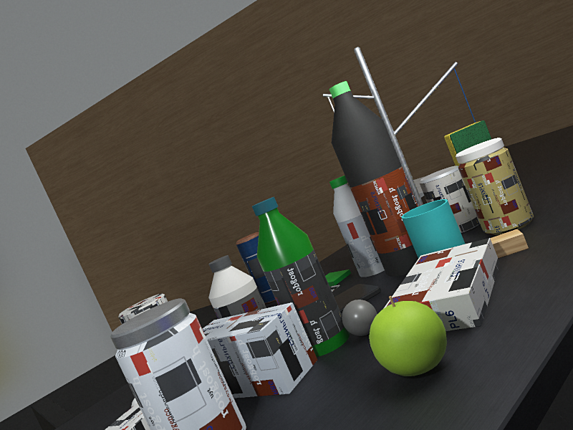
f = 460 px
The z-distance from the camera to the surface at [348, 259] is 97.5 centimetres.
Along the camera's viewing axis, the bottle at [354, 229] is 78.2 centimetres out.
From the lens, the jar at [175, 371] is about 40.3 centimetres away.
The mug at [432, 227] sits 64.4 centimetres from the camera.
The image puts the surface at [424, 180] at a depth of 81.4 centimetres.
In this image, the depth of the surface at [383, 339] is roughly 40.8 centimetres.
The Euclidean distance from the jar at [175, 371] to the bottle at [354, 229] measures 44.8 centimetres.
